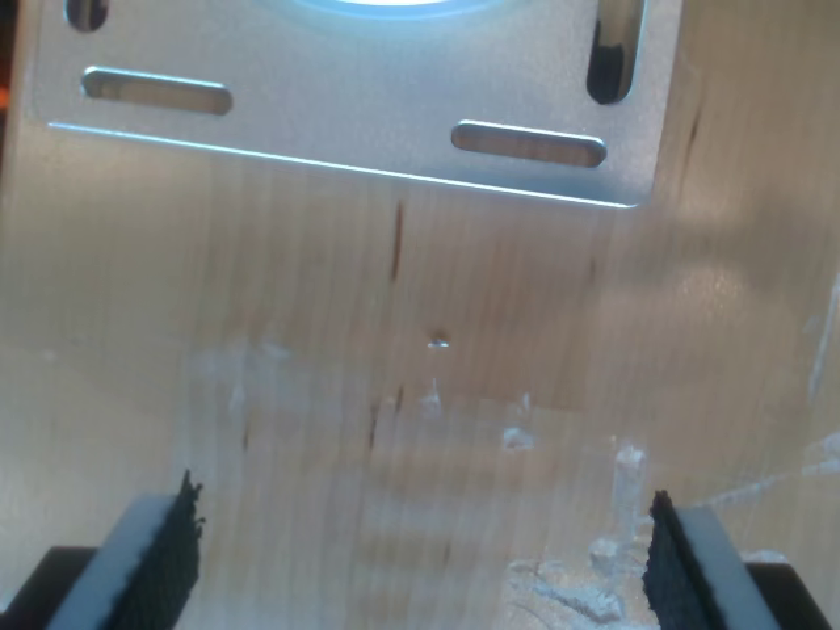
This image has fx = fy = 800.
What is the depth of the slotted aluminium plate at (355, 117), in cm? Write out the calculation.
True span: about 12.9 cm
Edges: (29, 103), (666, 103)
Span in pixels = 666 - 29 = 637 px
Distance = focal length * true span / span in pixels = 800 * 12.9 / 637 = 16.2 cm
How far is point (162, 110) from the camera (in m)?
0.164
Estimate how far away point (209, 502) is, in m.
0.179
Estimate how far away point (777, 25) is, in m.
0.162
